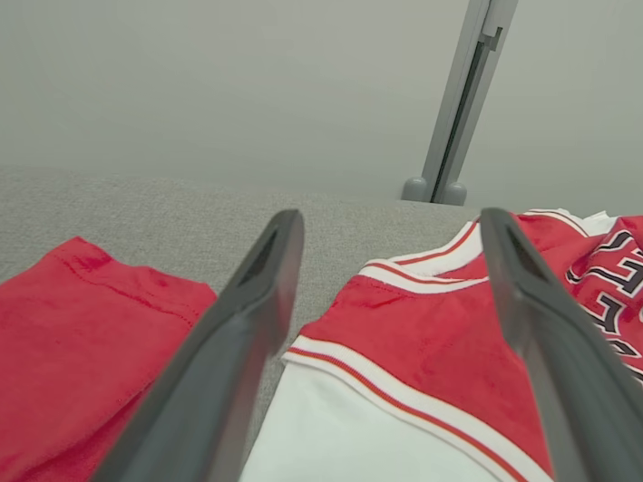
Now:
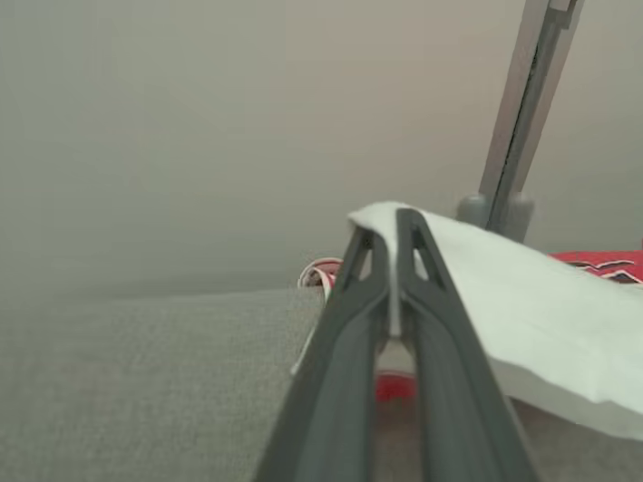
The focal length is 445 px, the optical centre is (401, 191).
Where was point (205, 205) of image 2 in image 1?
[202, 157]
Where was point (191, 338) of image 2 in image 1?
[186, 187]
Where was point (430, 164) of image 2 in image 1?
[386, 149]
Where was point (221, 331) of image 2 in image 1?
[205, 188]
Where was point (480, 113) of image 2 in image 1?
[428, 113]
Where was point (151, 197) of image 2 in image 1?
[161, 144]
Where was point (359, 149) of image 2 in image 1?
[330, 129]
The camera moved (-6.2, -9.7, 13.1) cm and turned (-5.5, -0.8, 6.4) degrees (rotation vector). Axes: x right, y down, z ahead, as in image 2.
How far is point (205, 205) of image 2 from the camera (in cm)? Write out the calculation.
In image 1: (202, 157)
Lens distortion: small
With the camera's turn undone = (202, 157) rotated by (5.5, 0.8, -6.4) degrees = (203, 136)
Parallax in y = 136 - 205 = -69 px
Pixels from centre = 136 - 191 = -55 px
Depth = (focal length × move down - pixels from centre × move ahead) / parallax = (445 × (-9.7) - (-55) × 13.1) / (-69) = (-4316.5 - (-720.5)) / (-69) = -3596 / (-69) = 52.1 cm
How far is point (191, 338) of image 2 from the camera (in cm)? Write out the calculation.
In image 1: (186, 187)
Lens distortion: small
With the camera's turn undone = (186, 187) rotated by (5.5, 0.8, -6.4) degrees = (192, 168)
Parallax in y = 168 - 338 = -170 px
Pixels from centre = 168 - 191 = -23 px
Depth = (focal length × move down - pixels from centre × move ahead) / parallax = (445 × (-9.7) - (-23) × 13.1) / (-170) = (-4316.5 - (-301.3)) / (-170) = -4015.2 / (-170) = 23.6 cm
